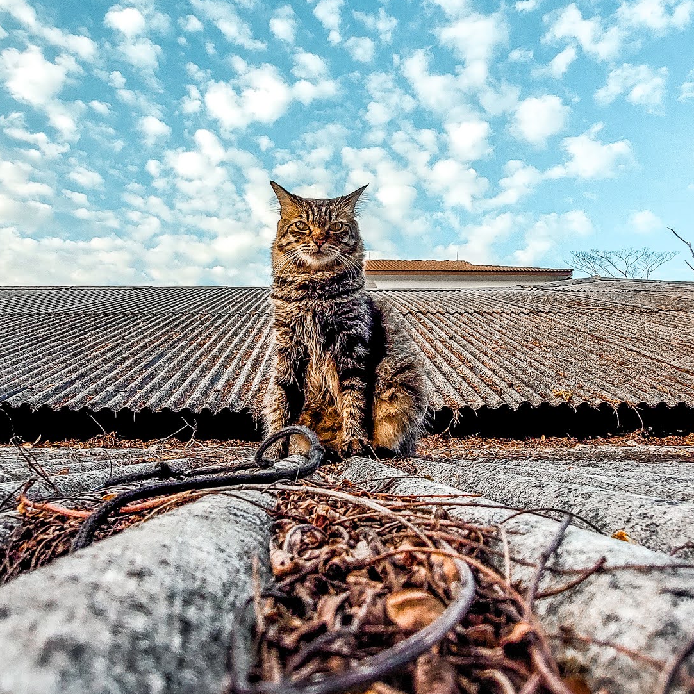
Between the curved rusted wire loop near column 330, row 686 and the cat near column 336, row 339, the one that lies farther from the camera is the cat.
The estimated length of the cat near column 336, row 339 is 0.358 meters.
